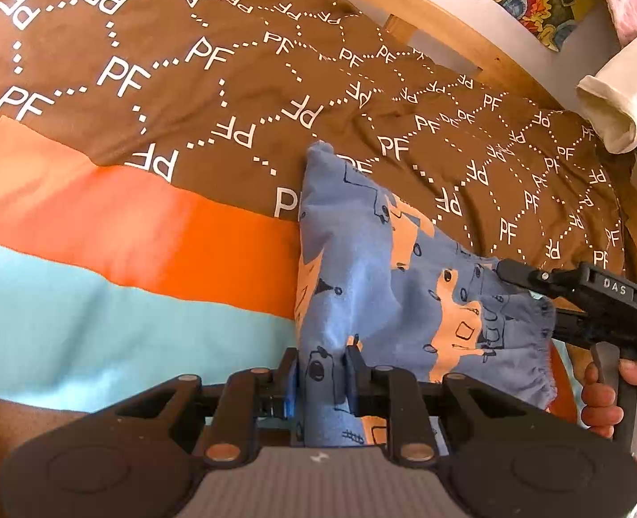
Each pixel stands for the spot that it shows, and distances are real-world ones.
How far do you reckon pixel [424, 108] is from pixel [151, 439]? A rough figure will do. Answer: 42 cm
gathered waistband visible? Answer: Yes
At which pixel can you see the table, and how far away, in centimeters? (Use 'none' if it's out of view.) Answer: none
What depth would a depth sensor at the camera report for pixel [94, 156]? A rough figure will do. Answer: 15 cm
